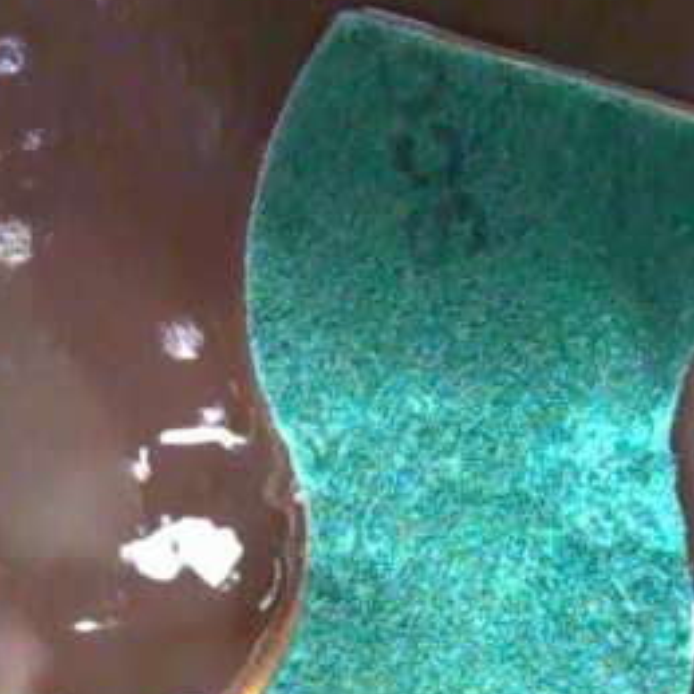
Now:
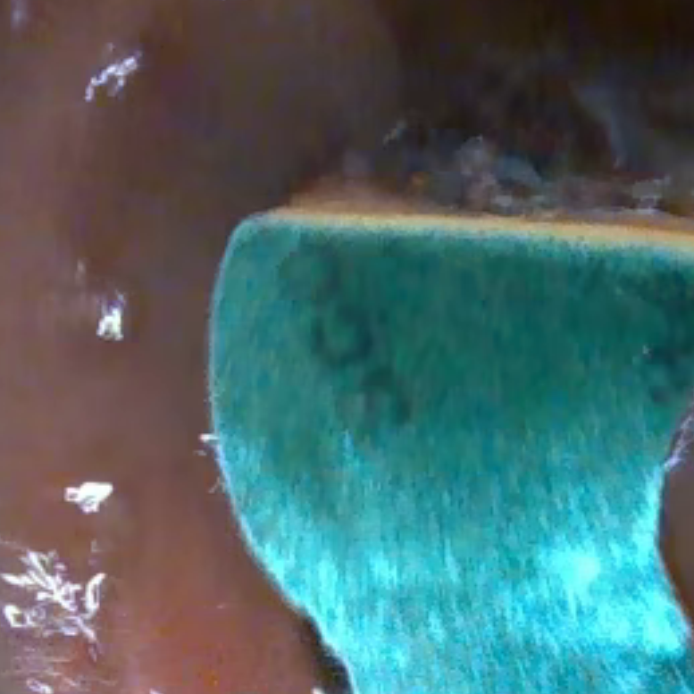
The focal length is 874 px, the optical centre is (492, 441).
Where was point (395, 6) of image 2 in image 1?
out of view
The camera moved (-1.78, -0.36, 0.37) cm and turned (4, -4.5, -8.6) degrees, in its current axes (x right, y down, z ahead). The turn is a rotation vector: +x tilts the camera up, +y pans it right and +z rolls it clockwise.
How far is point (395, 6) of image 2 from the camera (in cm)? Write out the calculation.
Match in image 1: out of view, so can't triangulate
Depth by eye ≈ 11.8 cm
